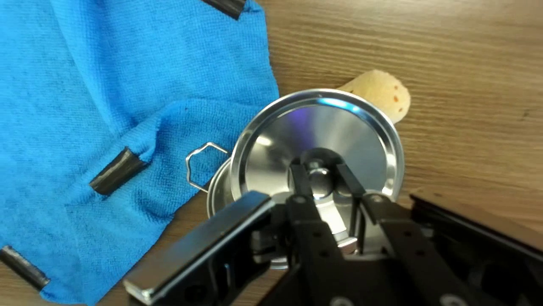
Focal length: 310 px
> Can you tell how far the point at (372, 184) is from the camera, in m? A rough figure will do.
roughly 0.19 m
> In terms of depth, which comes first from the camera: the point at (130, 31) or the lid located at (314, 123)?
the lid located at (314, 123)
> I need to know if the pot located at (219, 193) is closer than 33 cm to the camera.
yes
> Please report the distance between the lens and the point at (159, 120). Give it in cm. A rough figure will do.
roughly 22 cm
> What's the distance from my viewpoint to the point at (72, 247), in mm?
roughly 273 mm
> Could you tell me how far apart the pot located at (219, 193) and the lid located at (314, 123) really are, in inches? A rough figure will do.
roughly 4 in
